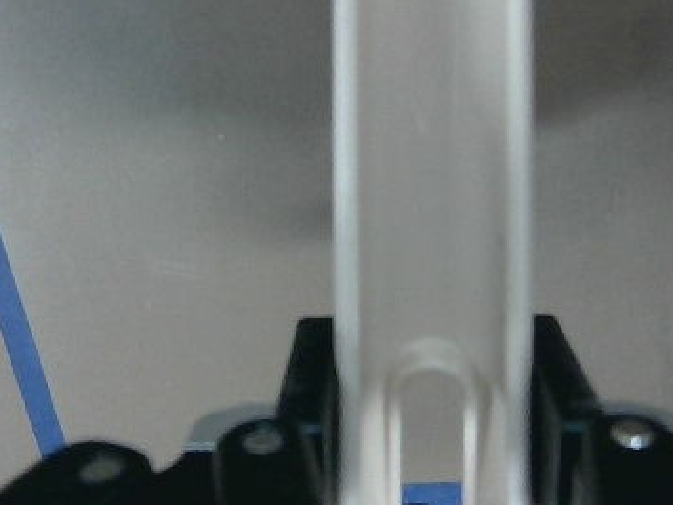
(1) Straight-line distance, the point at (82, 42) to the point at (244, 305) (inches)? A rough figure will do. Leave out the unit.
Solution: 3
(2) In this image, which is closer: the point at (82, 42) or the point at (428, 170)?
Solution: point at (428, 170)
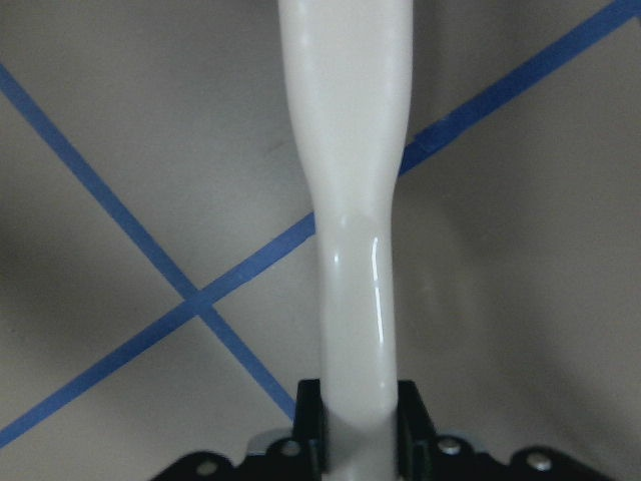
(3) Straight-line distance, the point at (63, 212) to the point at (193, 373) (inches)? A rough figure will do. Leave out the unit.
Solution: 4
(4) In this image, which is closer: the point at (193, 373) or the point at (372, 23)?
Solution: point at (372, 23)
